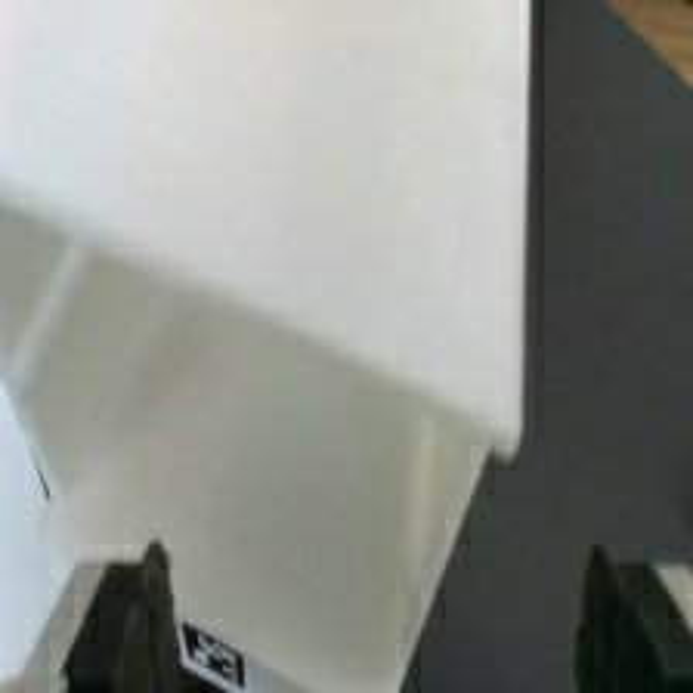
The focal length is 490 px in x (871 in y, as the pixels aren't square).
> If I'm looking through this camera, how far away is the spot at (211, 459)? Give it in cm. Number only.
16.7
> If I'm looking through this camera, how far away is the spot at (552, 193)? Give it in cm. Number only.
28.3
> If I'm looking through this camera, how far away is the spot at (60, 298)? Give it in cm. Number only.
13.9
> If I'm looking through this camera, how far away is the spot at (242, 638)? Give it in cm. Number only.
14.8
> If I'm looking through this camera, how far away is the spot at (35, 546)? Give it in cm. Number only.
17.7
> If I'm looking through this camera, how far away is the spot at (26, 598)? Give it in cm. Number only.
17.0
